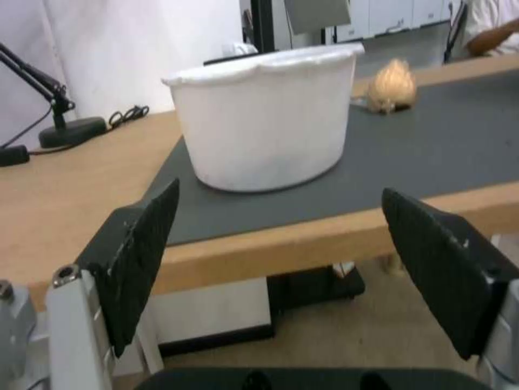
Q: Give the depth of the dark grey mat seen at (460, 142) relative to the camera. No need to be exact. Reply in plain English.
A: About 341 millimetres.
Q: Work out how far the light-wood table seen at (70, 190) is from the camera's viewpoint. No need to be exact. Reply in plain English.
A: Maybe 392 millimetres.
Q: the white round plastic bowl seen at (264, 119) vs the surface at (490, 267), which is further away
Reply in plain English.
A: I'd go with the white round plastic bowl seen at (264, 119).
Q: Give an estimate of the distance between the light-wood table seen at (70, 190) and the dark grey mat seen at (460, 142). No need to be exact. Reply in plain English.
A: ~549 millimetres
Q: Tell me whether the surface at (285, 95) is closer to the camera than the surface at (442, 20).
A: Yep
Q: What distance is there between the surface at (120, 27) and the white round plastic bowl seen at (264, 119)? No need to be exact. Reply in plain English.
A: The distance is about 725 millimetres.
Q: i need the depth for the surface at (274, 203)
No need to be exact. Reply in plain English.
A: Close to 281 millimetres.
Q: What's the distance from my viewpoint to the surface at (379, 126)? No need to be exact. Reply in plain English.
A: The depth is 427 millimetres.
